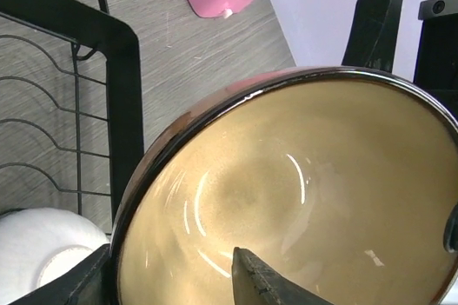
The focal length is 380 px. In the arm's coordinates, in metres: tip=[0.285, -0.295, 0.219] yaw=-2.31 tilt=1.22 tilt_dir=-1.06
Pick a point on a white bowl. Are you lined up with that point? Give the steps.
White bowl: at (29, 248)
Spot straight below the gripper: (173, 252)
Error right in the image ≈ -0.013 m
Error up in the image ≈ 0.011 m
Image right, in the arm's axes = (cos(yaw), sin(yaw)) = (cos(-2.31), sin(-2.31)) = (-0.674, -0.739)
Image up, in the arm's axes = (-sin(yaw), cos(yaw)) = (0.739, -0.674)
Move = error right · image right + error up · image up = -0.013 · (-0.674, -0.739) + 0.011 · (0.739, -0.674) = (0.017, 0.002) m
Goal = tip + move = (0.285, -0.295) + (0.017, 0.002) = (0.302, -0.293) m
Distance to move = √(0.017² + 0.002²) = 0.017 m
Lined up (within 0.02 m)? 0.017 < 0.02, so yes
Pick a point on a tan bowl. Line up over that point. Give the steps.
Tan bowl: at (308, 170)
Spot straight below the gripper: (173, 252)
Error right in the image ≈ 0.038 m
Error up in the image ≈ 0.033 m
Image right, in the arm's axes = (cos(yaw), sin(yaw)) = (cos(-2.31), sin(-2.31)) = (-0.674, -0.739)
Image up, in the arm's axes = (-sin(yaw), cos(yaw)) = (0.739, -0.674)
Move = error right · image right + error up · image up = 0.038 · (-0.674, -0.739) + 0.033 · (0.739, -0.674) = (-0.001, -0.050) m
Goal = tip + move = (0.285, -0.295) + (-0.001, -0.050) = (0.284, -0.345) m
Distance to move = √((-0.001)² + (-0.050)²) = 0.050 m
Lined up before the move (within 0.02 m)? 0.050 ≥ 0.02, so no
